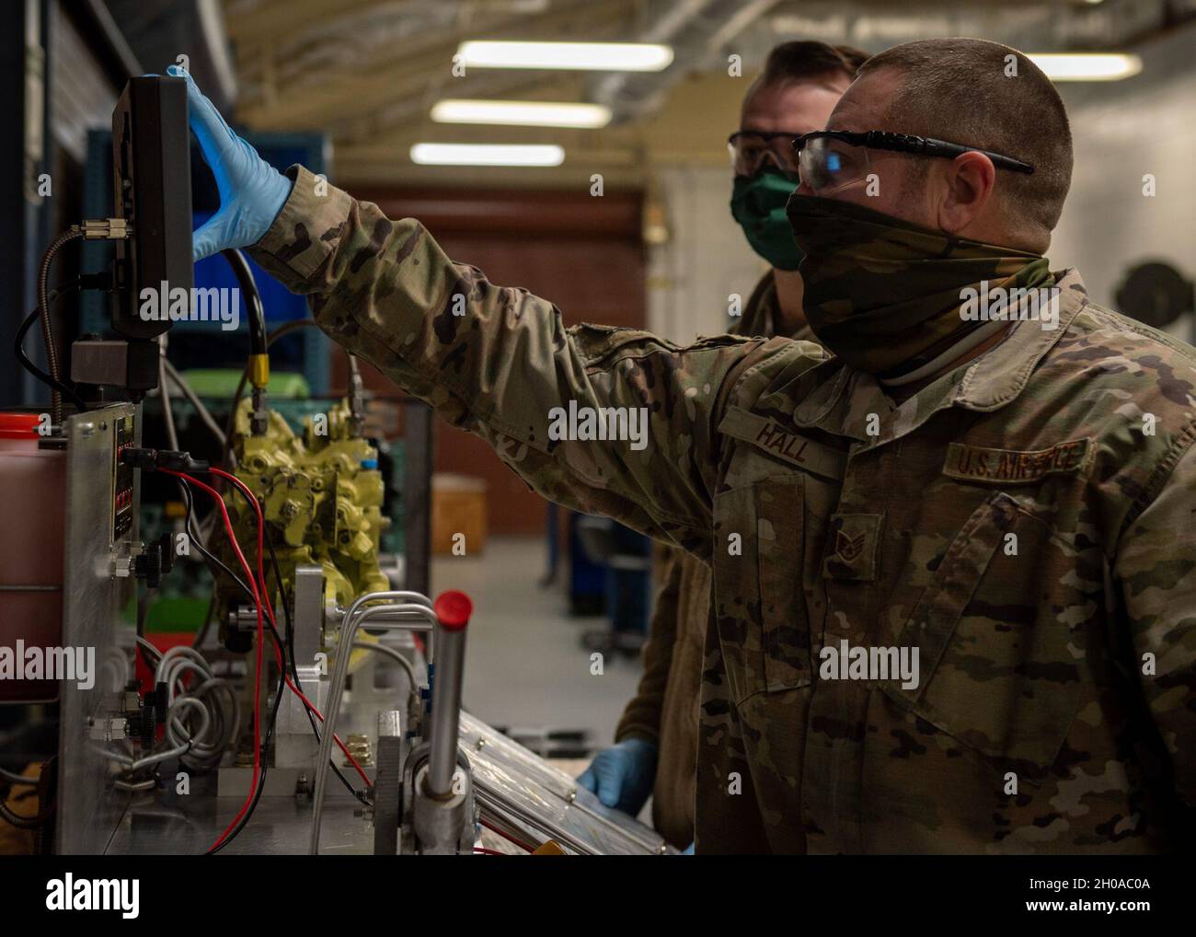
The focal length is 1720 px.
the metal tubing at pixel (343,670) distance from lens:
4.6 feet
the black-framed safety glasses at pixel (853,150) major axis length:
0.7 feet
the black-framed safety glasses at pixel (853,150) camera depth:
4.9 feet
